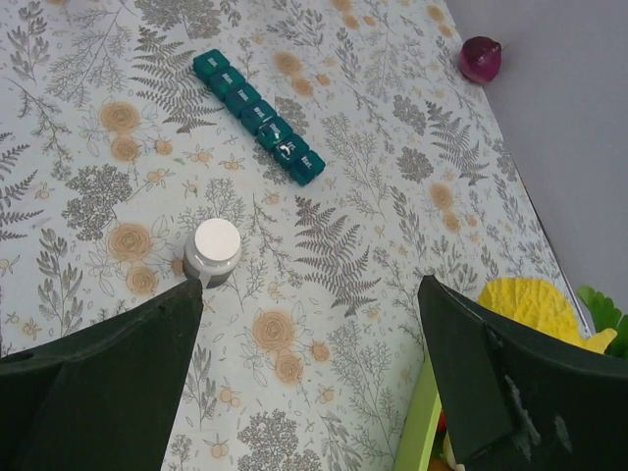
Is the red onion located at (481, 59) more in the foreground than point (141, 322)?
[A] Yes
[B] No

[B] No

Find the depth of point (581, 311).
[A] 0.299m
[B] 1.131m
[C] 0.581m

[C] 0.581m

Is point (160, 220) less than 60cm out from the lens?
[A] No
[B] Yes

[B] Yes

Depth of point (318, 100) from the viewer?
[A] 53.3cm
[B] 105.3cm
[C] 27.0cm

[A] 53.3cm

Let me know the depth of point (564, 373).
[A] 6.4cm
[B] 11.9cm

[A] 6.4cm

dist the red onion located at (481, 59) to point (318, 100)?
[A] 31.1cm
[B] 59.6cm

[A] 31.1cm

